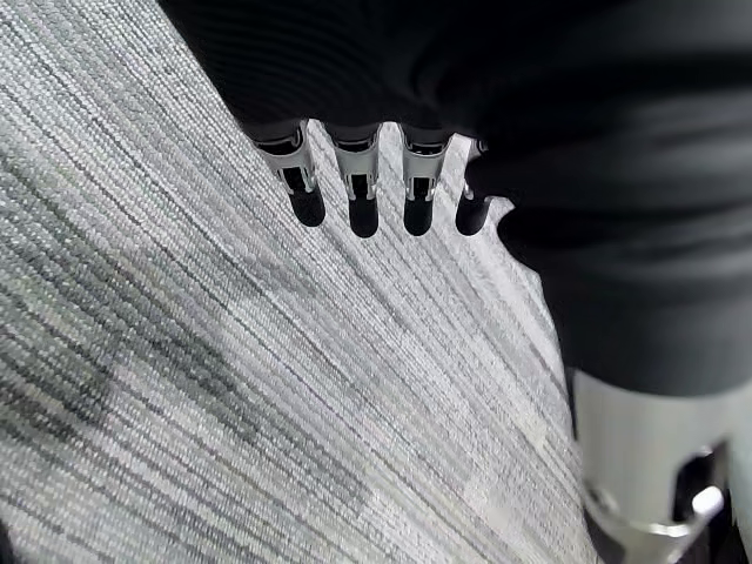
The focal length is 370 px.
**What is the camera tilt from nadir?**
43 degrees

